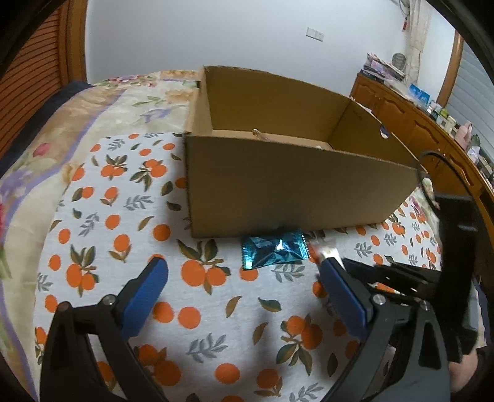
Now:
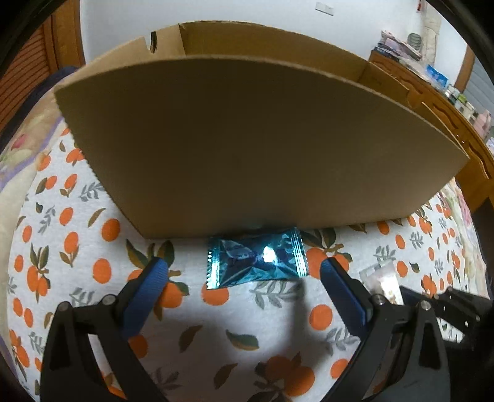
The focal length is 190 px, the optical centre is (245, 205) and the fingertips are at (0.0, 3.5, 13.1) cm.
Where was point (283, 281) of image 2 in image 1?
[292, 263]
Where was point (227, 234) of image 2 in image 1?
[254, 233]
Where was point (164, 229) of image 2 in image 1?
[213, 229]
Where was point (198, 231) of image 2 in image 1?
[235, 231]
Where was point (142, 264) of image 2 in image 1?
[193, 256]
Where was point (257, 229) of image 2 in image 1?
[275, 229]
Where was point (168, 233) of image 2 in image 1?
[215, 232]
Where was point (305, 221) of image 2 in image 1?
[307, 224]
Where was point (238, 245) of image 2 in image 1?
[262, 239]
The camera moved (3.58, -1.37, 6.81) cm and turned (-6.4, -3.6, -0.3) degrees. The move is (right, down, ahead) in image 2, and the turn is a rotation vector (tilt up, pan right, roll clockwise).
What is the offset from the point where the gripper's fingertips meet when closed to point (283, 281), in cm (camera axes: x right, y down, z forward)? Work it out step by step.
Match in image 1: (292, 263)
Lens distortion: small
Without the rotation = (292, 263) rotated by (6.4, 3.6, 0.3) degrees = (303, 242)
Parallax in y = 242 - 281 = -39 px
Pixels from centre = 242 - 205 = 37 px
Depth = (focal length * move down - pixels from centre * move ahead) / parallax = (190 * (-1.37) - 37 * 6.81) / (-39) = (-260.3 - 251.97) / (-39) = -512.27 / (-39) = 13.1 cm
Right of the camera: about 2.8 cm
Down from the camera: about 5.6 cm
From the fingertips = (right, down, depth) - fingertips = (2.8, 5.6, 13.1) - (0.0, 3.5, 13.1) = (2.8, 2.1, 0.0) cm
Is that point where the fingertips would close? no
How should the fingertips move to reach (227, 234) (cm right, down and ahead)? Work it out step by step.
Match in image 1: (254, 233)
Lens distortion: small
Without the rotation = (254, 233) rotated by (6.4, 3.6, 0.3) degrees = (266, 212)
Parallax in x = 266 - 227 = 39 px
Pixels from centre = 266 - 245 = 21 px
Depth = (focal length * move right - pixels from centre * move ahead) / parallax = (190 * 3.58 - 21 * 6.81) / 39 = (680.2 - 143.01) / 39 = 537.19 / 39 = 13.8 cm
Right of the camera = (x - centre x) * depth / focal length = (227 - 245) * 13.8 / 190 = -1.3 cm
Down from the camera = (y - centre y) * depth / focal length = (234 - 205) * 13.8 / 190 = 2.1 cm
From the fingertips = (right, down, depth) - fingertips = (-1.3, 2.1, 13.8) - (0.0, 3.5, 13.1) = (-1.3, -1.4, 0.7) cm
Is that point where the fingertips would close? maybe
